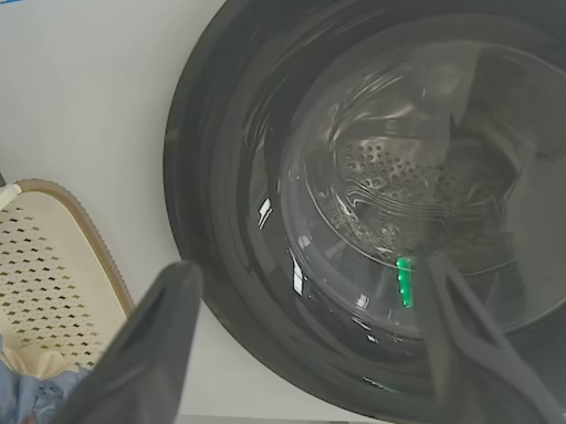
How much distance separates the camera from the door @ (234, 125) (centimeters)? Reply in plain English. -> Close to 43.9 cm.
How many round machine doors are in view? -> One
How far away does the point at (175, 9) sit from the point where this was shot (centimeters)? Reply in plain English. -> The point at (175, 9) sits about 42.1 cm away.
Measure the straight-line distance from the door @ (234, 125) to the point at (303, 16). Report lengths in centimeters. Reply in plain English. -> I get 10.5 cm.
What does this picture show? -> A gripper in front of a white front-loading washing machine or dryer with a round dark-rimmed glass door, next to a cream basket with holes that has some cloth in it.
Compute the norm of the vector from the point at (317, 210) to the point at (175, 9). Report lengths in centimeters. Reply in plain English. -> Approximately 23.4 cm.
